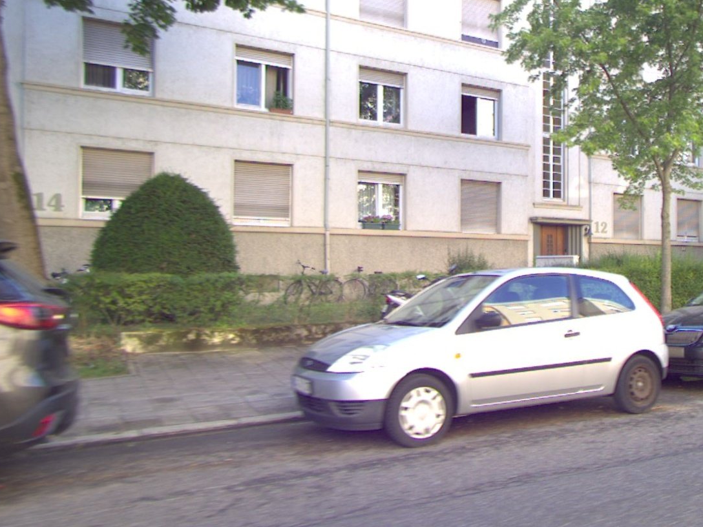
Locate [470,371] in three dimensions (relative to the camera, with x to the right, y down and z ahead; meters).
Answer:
(1.02, 0.89, 5.38)

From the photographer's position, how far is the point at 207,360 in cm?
1017

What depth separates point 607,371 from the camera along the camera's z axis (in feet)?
19.2

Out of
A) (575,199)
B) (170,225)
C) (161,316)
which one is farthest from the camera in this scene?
(575,199)

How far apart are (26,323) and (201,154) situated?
1359 centimetres

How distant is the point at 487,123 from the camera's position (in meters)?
23.4

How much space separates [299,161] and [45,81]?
6214 millimetres

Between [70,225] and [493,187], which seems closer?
[70,225]

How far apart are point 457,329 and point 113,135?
13.4 meters

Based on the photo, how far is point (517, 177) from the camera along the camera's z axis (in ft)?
69.6

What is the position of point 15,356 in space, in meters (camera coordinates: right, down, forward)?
(-1.96, 0.52, 4.13)

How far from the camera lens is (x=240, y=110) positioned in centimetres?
1800

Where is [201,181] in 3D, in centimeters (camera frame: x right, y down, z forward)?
(-384, -207, 1735)

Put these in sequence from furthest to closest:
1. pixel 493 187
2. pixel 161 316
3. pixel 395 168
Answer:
pixel 493 187
pixel 395 168
pixel 161 316

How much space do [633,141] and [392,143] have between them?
733 cm

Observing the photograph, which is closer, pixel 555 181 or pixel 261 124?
pixel 261 124

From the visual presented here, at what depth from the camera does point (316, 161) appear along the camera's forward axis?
1852cm

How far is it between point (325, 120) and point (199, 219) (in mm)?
7413

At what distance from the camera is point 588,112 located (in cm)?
1233

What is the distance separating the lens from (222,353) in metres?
10.4

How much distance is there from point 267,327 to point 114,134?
7.64 m

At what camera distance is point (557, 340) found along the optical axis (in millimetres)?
5641

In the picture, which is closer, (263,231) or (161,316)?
(161,316)
